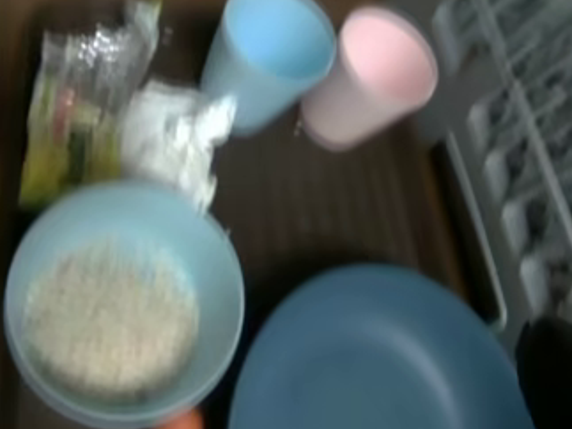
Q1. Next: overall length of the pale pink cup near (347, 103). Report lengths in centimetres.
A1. 10.8 cm

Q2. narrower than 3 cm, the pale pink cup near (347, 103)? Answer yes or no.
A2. no

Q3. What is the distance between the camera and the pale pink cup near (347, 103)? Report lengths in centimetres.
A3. 38.8 cm

